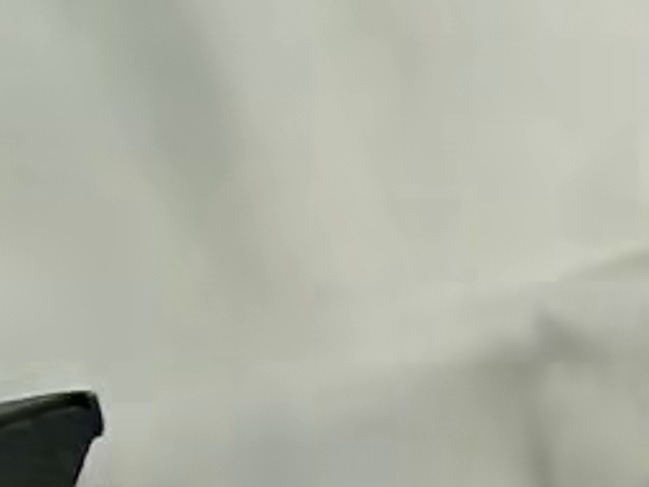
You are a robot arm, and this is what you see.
what's the real distance the spot at pixel column 548, row 351 to the spot at pixel column 31, row 467
69 mm

Looking from the camera, how much further away is the spot at pixel column 548, row 351 than the spot at pixel column 31, row 467?
23 mm

The spot at pixel column 82, row 429 — depth?
96 mm

How far does the spot at pixel column 82, row 429 sit from the spot at pixel column 551, row 295?
67 mm

depth check: the spot at pixel column 21, row 409 vs the spot at pixel column 551, row 295, which is farther
the spot at pixel column 551, row 295

How much distance separates the camera from the spot at pixel column 401, row 384?
112 mm

